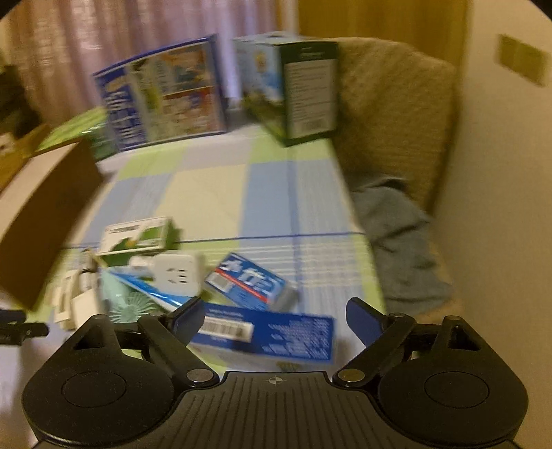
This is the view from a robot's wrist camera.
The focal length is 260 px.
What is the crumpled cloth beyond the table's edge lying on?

A chair

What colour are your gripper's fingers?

My gripper's fingers are black.

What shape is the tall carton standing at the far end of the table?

A rectangular box

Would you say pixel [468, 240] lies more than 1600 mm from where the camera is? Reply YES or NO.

NO

